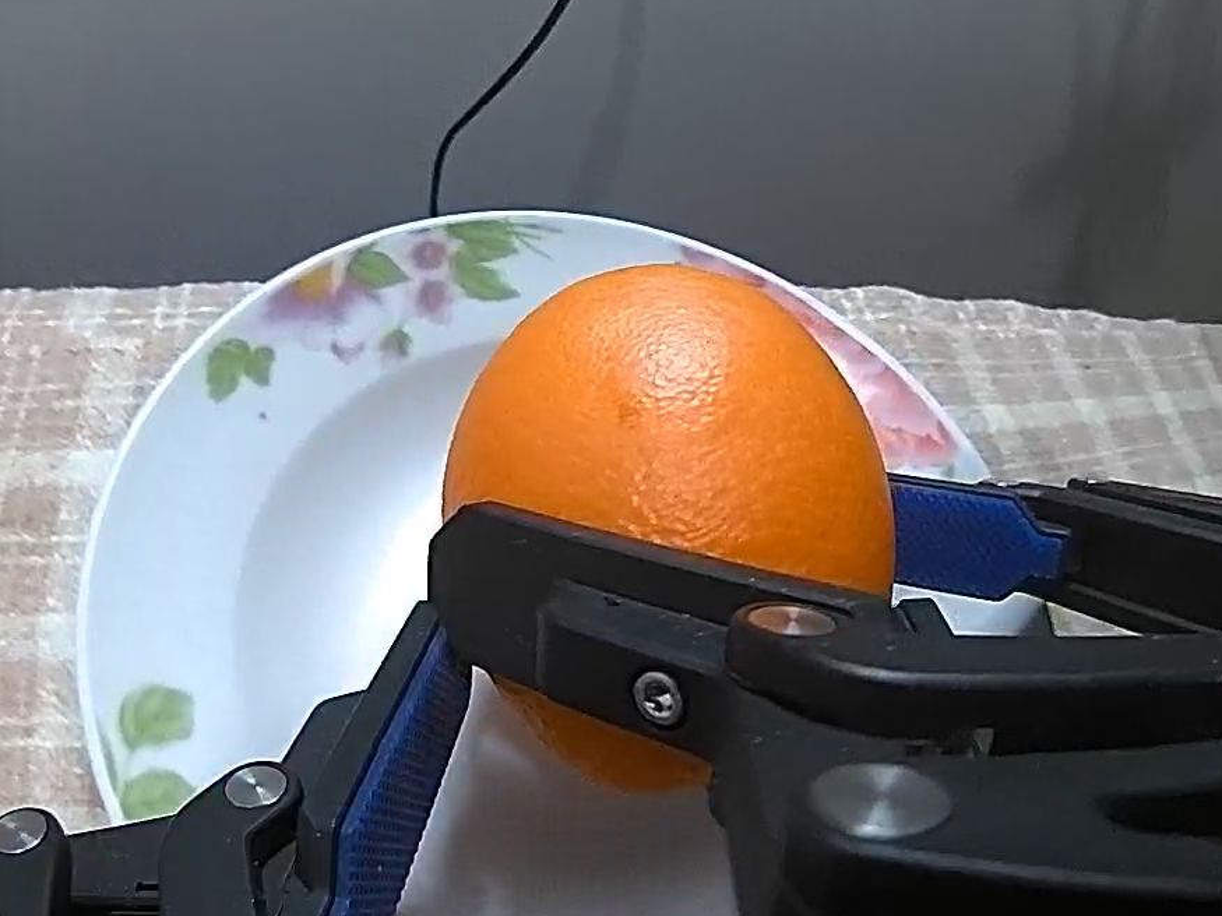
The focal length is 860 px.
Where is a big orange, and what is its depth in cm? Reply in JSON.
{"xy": [673, 408], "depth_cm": 10.1}
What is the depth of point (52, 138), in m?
0.27
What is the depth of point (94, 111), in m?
0.27
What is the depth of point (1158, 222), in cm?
53.5
